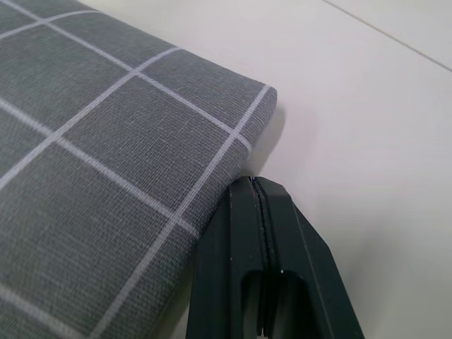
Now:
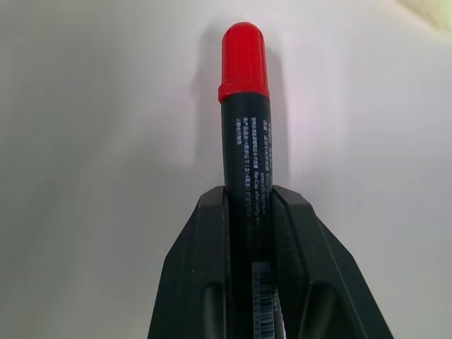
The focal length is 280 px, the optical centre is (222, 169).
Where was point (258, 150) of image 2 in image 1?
moved
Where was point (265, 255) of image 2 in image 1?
moved
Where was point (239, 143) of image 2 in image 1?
moved
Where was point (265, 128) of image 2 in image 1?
moved
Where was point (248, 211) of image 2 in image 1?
moved
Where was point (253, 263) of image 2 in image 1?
moved
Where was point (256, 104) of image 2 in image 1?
moved
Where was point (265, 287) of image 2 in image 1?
moved
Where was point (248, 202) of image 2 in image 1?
moved
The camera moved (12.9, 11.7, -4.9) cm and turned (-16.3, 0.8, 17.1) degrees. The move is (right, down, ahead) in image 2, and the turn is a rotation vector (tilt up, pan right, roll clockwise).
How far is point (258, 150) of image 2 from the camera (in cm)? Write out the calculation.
Match in image 1: it moved, so can't triangulate
Depth ≈ 8.5 cm
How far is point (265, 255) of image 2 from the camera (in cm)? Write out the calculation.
Match in image 1: it moved, so can't triangulate
Depth ≈ 8.0 cm
